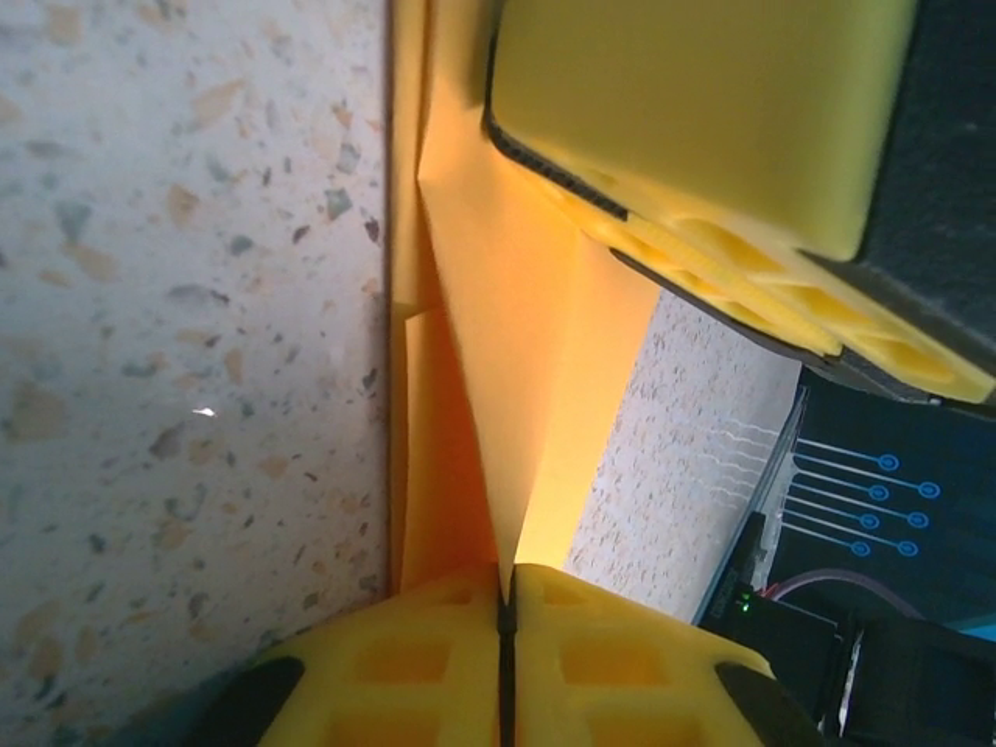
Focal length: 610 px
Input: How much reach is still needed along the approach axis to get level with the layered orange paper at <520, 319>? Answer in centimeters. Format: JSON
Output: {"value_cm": 1.4}
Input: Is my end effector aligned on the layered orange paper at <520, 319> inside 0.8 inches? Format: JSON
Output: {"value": false}
